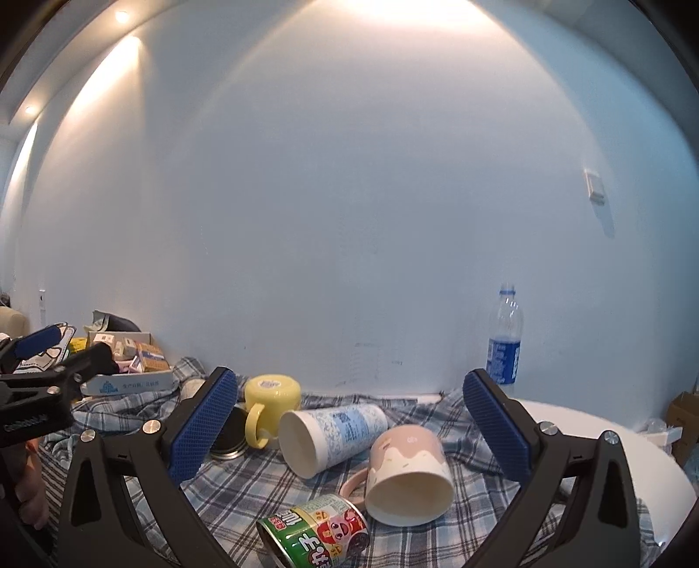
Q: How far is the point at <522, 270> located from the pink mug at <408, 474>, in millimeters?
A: The distance is about 496 millimeters.
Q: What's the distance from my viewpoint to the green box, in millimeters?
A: I don't see any green box in this image.
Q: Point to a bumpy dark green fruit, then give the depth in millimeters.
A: I don't see a bumpy dark green fruit.
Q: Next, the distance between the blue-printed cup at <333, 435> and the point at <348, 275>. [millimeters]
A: Looks like 315 millimeters.
